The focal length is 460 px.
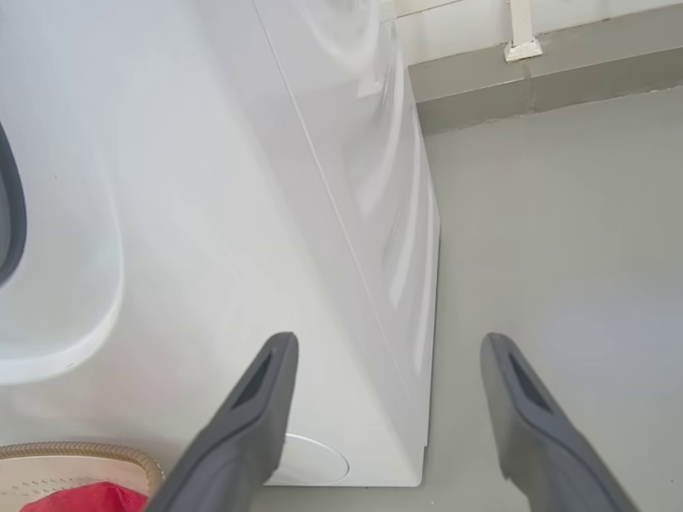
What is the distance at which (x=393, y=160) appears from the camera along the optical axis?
430 millimetres

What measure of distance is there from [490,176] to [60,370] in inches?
25.60

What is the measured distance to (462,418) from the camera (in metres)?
0.457

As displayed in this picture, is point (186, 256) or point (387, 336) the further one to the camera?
point (387, 336)

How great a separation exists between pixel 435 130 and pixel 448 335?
502mm

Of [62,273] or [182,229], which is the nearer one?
[182,229]

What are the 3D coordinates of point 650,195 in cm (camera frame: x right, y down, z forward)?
(42.0, -8.2, 59.7)

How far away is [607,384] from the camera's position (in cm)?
42.7

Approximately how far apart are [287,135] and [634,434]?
1.289 feet

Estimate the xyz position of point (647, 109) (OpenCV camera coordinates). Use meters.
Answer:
(0.518, -0.249, 0.744)

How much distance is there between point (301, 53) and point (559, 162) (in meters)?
0.607

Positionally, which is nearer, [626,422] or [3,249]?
[3,249]

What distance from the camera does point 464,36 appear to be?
932 mm

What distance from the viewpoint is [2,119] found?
0.235 meters

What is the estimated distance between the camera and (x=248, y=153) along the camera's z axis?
0.197 meters

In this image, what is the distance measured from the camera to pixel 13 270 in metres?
0.314

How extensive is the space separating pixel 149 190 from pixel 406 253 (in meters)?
0.272

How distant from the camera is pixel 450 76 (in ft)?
3.033

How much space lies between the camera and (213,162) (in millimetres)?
203

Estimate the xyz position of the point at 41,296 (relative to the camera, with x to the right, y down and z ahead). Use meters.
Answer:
(-0.207, 0.028, 0.328)

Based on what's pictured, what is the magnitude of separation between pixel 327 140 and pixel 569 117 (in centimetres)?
70.7

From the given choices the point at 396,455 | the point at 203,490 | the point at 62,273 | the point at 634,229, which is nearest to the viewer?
the point at 203,490

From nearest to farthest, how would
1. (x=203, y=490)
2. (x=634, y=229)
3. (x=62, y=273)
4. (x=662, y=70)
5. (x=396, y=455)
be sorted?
(x=203, y=490), (x=62, y=273), (x=396, y=455), (x=634, y=229), (x=662, y=70)
